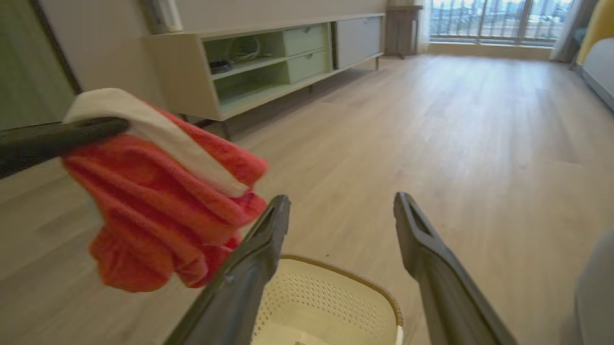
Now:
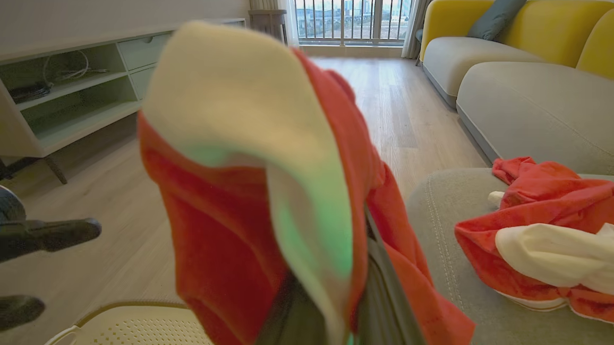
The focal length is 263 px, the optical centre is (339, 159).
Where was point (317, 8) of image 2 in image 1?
[456, 3]
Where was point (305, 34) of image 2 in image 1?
[437, 31]
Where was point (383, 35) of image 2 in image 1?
[529, 34]
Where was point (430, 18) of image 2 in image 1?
[601, 15]
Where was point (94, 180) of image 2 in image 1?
[252, 145]
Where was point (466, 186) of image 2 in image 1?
out of view
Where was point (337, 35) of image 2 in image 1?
[473, 33]
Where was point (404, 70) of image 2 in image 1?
[554, 74]
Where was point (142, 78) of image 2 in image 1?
[296, 64]
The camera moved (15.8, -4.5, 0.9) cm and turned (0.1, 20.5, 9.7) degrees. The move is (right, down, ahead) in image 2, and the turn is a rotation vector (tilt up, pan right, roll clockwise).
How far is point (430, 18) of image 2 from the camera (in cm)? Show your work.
In image 1: (601, 15)
Lens distortion: too large to triangulate
Depth ≈ 260.6 cm
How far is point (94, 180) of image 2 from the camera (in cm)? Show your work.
In image 1: (252, 145)
Lens distortion: too large to triangulate
Depth ≈ 110.8 cm
